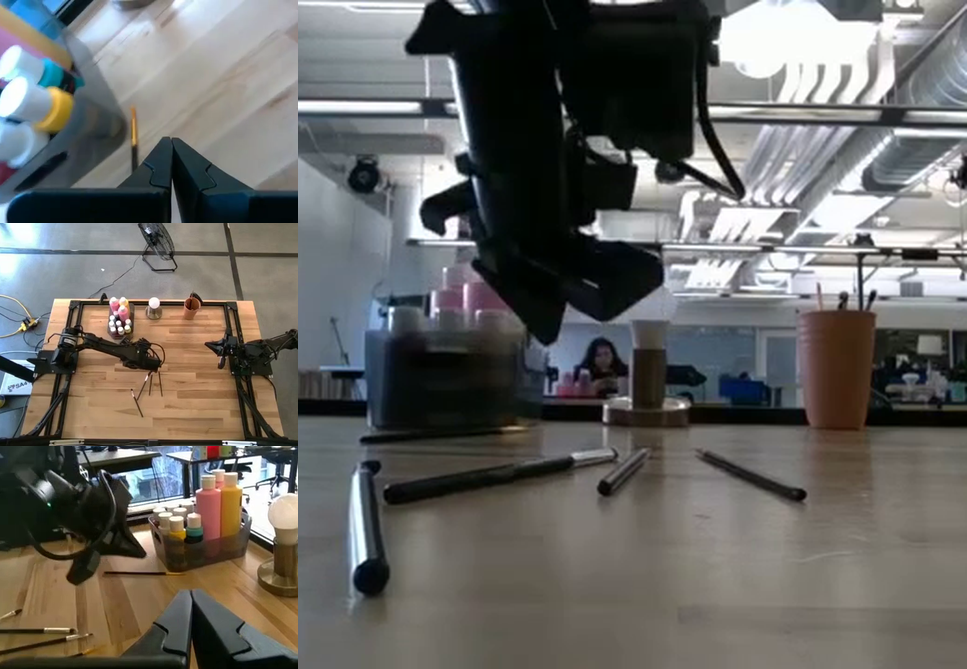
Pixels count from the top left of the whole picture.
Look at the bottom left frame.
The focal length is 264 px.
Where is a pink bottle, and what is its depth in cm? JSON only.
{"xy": [208, 510], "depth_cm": 51.6}
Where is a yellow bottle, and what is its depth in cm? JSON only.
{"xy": [230, 504], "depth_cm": 52.2}
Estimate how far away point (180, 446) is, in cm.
360.9
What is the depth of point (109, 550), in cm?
37.5
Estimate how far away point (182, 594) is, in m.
0.099
